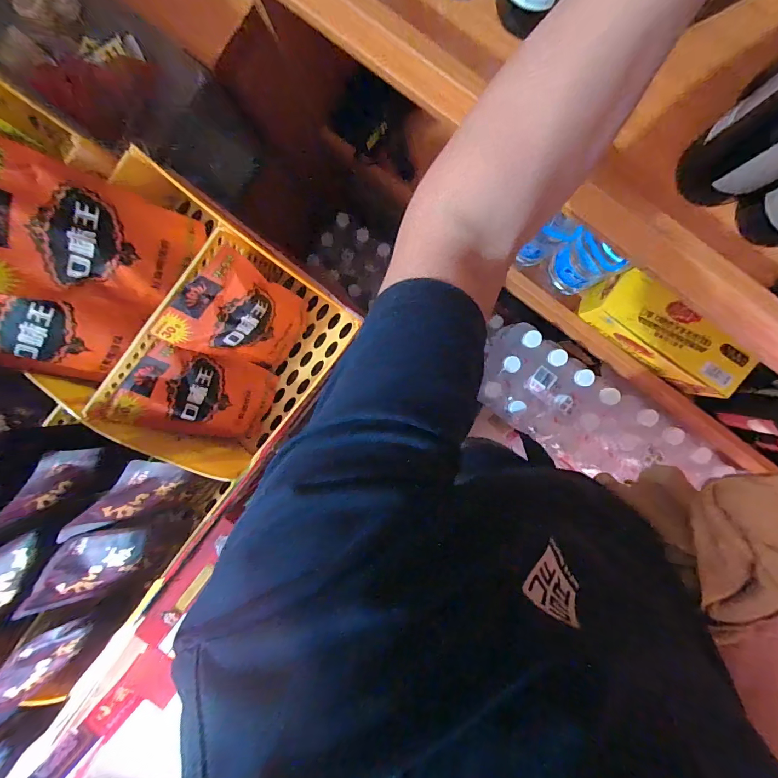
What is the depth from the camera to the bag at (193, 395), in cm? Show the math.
Edges: (99, 389), (261, 419)
Actual span across the line of sight ≈ 24.3 cm
Span in the image = √((261 - 99)² + (419 - 389)²) = 165 px
Focal length ≈ 390 px
Depth = focal length · actual span / span in the image = 390 · 24.3 / 165 = 57.4 cm
